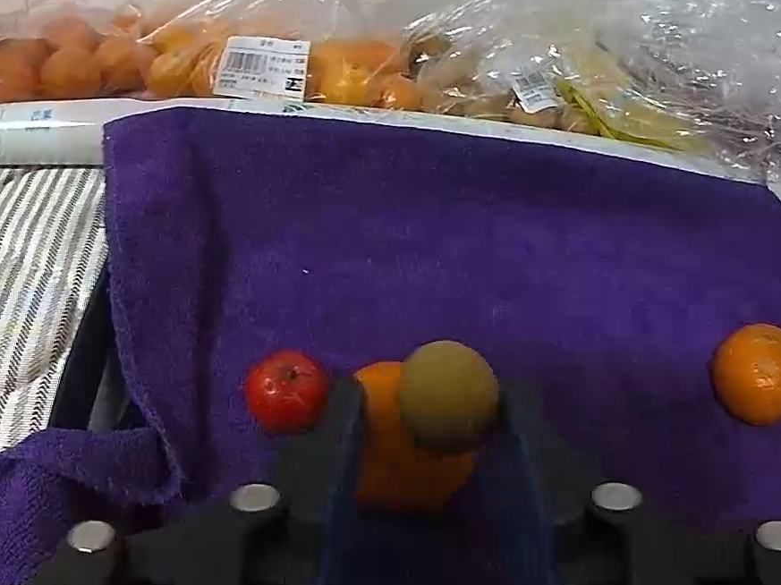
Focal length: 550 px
(1) With the small red fruit at [287, 389] as the reference, is the purple towel at [443, 241] to its left or right in the image?
Solution: Right.
(2) To reach the brown kiwi, which vertical direction in the picture must the purple towel at [443, 241] travel?
Solution: Down.
(3) Tell me the move, in the camera's own directions (left/right, up/down, forward/back), that brings the small red fruit at [287, 389] to where the orange at [399, 464] is.
Solution: Right by 3.2 cm; down by 1.3 cm; back by 2.1 cm.
(4) To put the brown kiwi where the small red fruit at [287, 389] is, should it go right or left in the photo?
Solution: Left.
